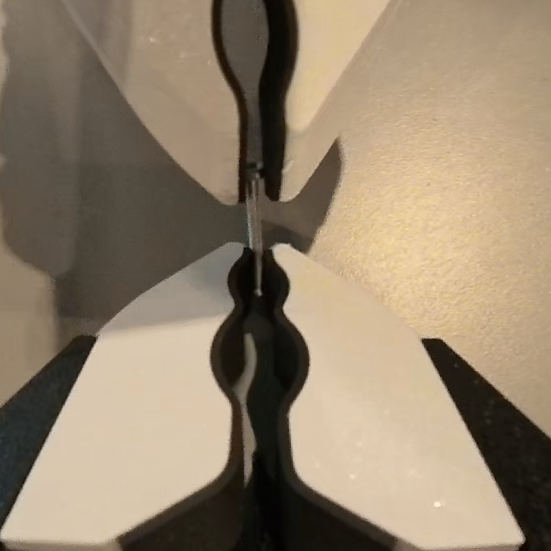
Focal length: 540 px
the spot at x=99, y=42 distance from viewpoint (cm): 8.7
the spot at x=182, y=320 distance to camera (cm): 10.0
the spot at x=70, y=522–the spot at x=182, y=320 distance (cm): 4.2
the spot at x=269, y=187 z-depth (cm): 11.2
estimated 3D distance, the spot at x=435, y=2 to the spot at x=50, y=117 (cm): 12.3
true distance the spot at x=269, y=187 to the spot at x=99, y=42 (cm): 4.1
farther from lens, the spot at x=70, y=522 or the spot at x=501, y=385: spot at x=501, y=385
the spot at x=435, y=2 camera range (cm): 17.0
